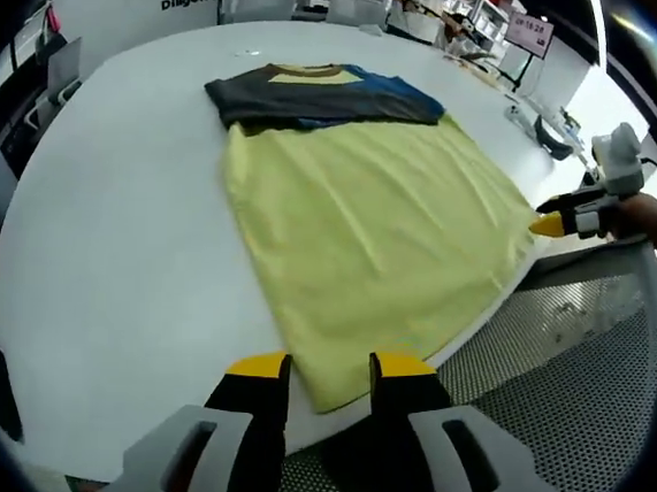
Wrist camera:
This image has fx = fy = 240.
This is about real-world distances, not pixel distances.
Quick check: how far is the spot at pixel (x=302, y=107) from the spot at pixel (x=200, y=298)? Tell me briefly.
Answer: Around 22.5cm.
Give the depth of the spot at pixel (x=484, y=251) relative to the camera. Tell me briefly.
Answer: About 19.6cm.
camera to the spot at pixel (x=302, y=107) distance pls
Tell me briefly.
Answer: It's 24.4cm away.
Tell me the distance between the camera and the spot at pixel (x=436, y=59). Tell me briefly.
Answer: Estimated at 75.3cm.
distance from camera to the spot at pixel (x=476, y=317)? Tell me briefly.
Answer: Its depth is about 15.9cm.
